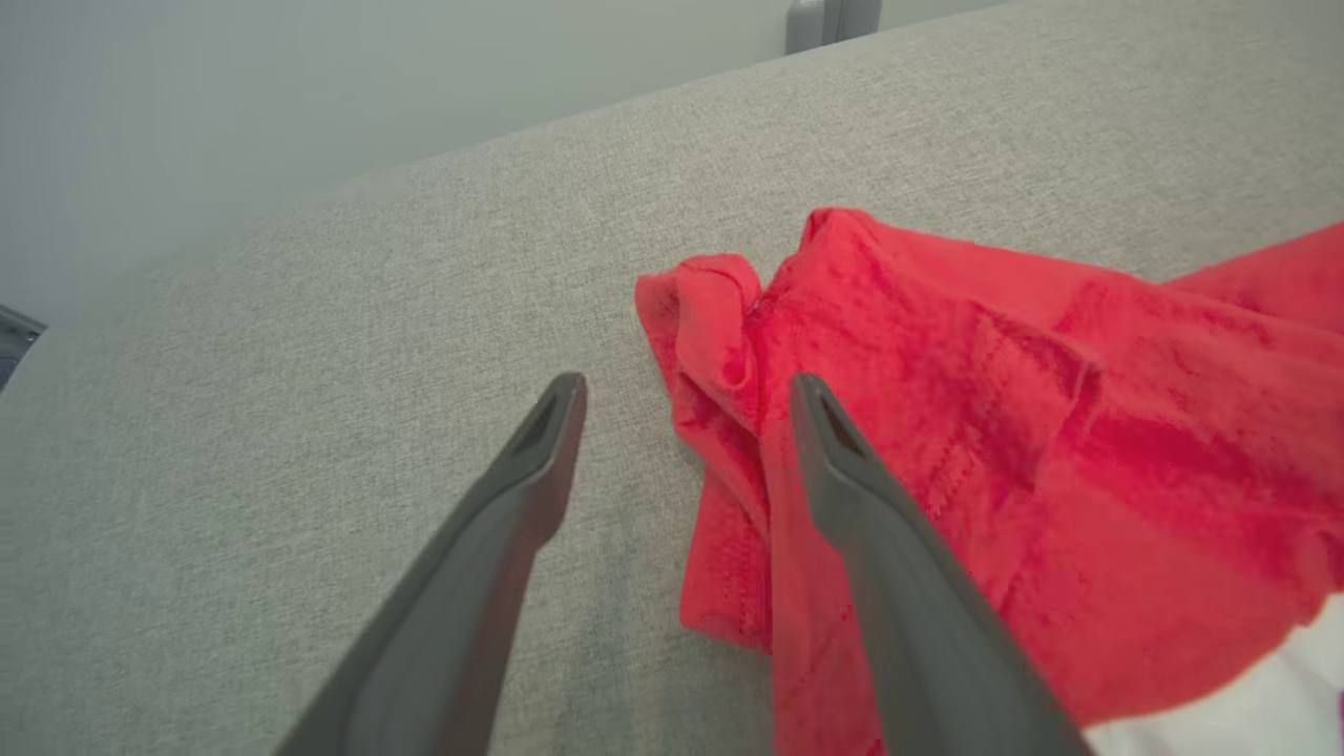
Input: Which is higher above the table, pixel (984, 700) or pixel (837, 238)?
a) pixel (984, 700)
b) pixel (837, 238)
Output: a
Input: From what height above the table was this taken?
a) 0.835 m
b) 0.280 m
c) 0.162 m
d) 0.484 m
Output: c
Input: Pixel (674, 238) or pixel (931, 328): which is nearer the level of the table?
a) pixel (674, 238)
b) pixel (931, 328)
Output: a
